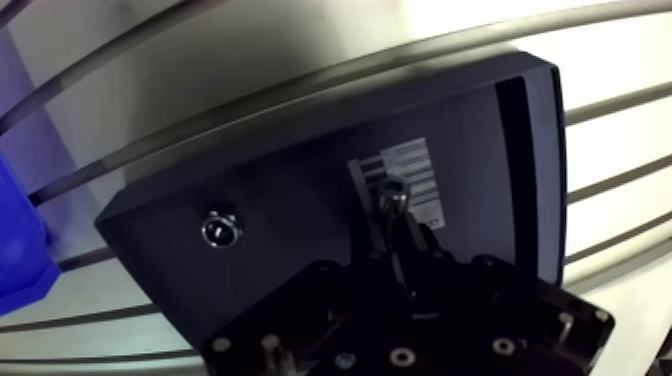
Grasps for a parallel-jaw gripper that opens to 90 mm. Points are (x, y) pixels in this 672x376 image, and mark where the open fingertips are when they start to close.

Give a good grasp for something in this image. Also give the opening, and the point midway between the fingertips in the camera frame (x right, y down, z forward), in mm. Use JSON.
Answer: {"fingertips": [[187, 205], [263, 237]], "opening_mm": 40, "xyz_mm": [-46, 14, 180]}

